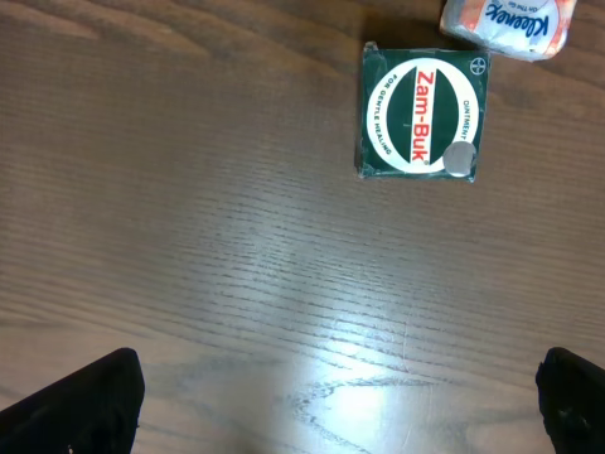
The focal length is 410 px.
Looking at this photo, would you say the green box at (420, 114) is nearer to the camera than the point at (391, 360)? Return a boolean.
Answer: True
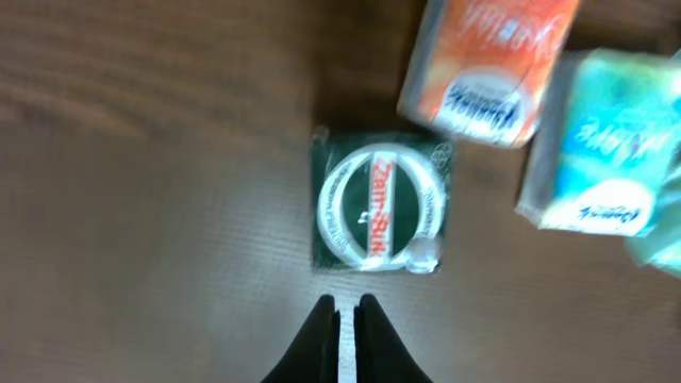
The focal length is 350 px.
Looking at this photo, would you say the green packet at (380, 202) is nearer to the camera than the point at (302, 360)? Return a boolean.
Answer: False
